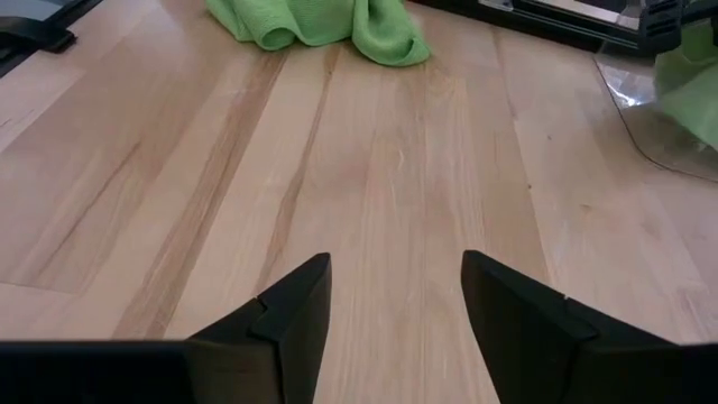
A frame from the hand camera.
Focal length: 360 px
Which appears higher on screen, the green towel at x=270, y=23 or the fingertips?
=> The green towel at x=270, y=23
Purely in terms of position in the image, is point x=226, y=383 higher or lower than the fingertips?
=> Lower
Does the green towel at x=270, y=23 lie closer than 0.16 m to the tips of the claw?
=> No
